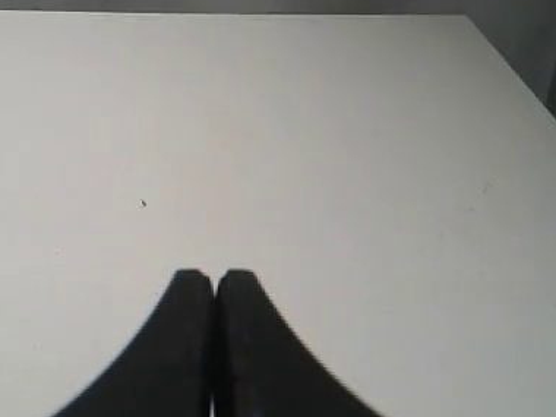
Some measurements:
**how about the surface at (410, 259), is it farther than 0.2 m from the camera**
Yep

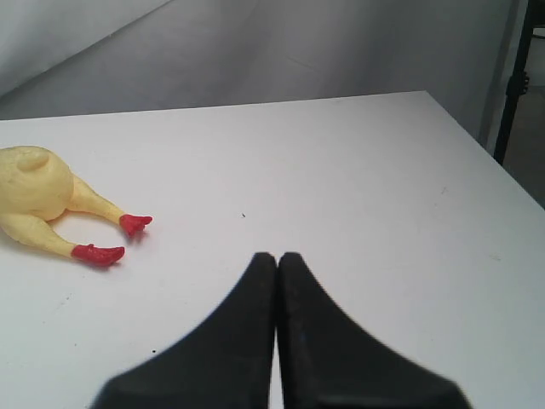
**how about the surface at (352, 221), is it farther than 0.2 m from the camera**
Yep

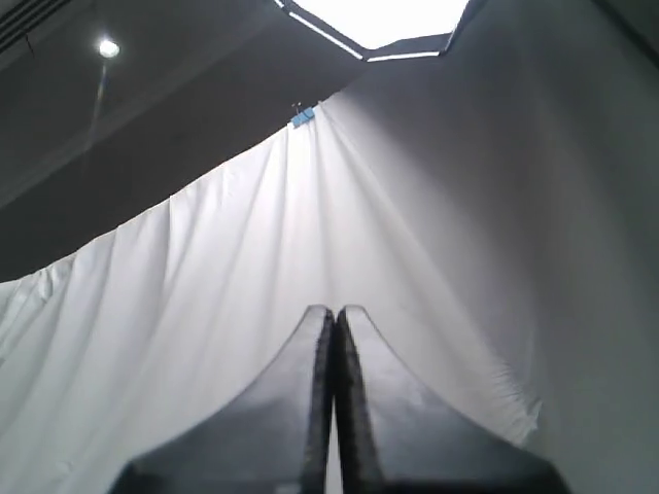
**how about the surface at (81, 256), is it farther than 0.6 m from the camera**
Yep

